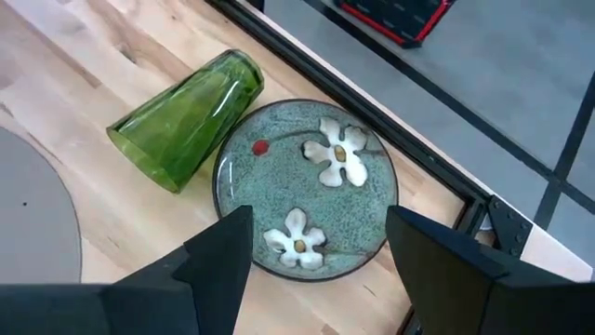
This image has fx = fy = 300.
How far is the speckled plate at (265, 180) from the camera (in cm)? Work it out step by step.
Physical size: about 21.1 cm
Edges: (250, 115), (364, 263)
Size in the image = sqrt((364 - 250)^2 + (263 - 115)^2) = 187 px
Depth = focal length * physical size / size in the image = 300 * 21.1 / 187 = 33.9 cm
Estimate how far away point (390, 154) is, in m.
0.405
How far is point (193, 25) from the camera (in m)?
0.416
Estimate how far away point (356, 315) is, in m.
0.329
